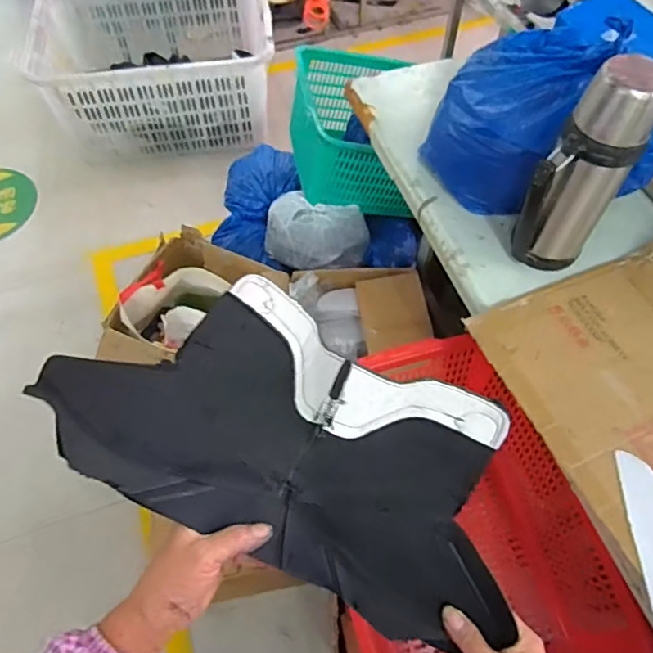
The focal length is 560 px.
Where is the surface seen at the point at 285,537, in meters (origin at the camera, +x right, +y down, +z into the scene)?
(-0.034, 0.173, 0.460)

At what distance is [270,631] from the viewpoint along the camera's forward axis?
1268mm

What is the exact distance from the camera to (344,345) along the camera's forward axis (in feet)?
4.584

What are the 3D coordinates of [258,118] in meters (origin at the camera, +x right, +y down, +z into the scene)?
(-0.249, -0.772, 2.052)

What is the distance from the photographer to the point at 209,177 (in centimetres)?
210.6

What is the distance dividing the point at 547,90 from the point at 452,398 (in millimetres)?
643

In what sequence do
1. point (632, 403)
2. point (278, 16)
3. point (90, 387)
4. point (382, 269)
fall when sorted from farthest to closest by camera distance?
point (278, 16) > point (382, 269) > point (632, 403) > point (90, 387)

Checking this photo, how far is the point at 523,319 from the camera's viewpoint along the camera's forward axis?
2.844 ft

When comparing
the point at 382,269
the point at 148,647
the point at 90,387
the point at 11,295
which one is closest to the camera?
the point at 148,647

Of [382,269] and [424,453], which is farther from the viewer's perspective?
[382,269]

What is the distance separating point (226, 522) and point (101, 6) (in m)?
2.310

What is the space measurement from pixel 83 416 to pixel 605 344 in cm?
74.4

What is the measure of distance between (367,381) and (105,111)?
73.06 inches

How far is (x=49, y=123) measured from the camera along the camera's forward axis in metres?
2.035

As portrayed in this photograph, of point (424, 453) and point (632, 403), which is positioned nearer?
point (424, 453)

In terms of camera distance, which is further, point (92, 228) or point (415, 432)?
point (92, 228)

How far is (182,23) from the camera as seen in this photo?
7.412 feet

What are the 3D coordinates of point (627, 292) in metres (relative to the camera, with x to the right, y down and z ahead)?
(0.487, -0.056, 0.901)

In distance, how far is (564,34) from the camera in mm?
917

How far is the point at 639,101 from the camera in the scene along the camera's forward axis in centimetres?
68.6

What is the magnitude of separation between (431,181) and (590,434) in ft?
1.750

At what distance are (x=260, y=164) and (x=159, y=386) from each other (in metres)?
1.314

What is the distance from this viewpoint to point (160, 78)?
186.2 cm
